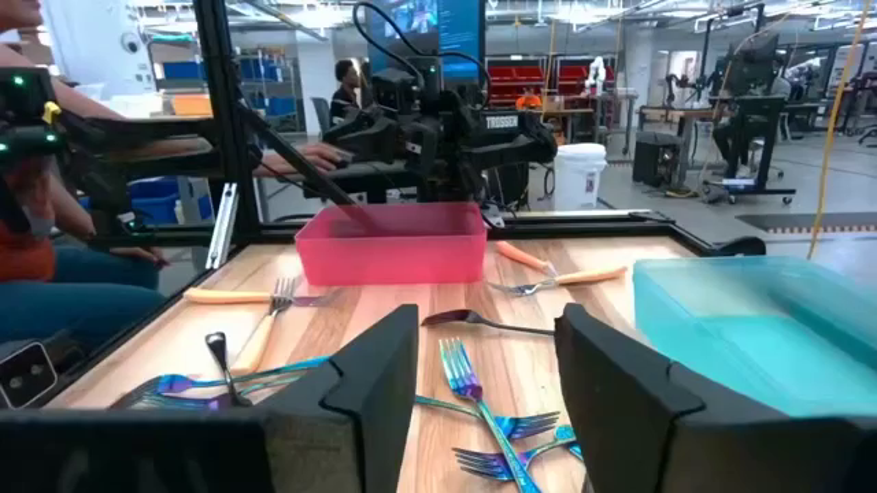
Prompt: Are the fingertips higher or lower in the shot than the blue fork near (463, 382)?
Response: higher

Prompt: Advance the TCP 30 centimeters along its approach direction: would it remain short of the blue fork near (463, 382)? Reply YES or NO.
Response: NO

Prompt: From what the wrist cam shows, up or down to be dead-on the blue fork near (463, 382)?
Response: down

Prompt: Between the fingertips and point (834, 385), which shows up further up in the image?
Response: the fingertips

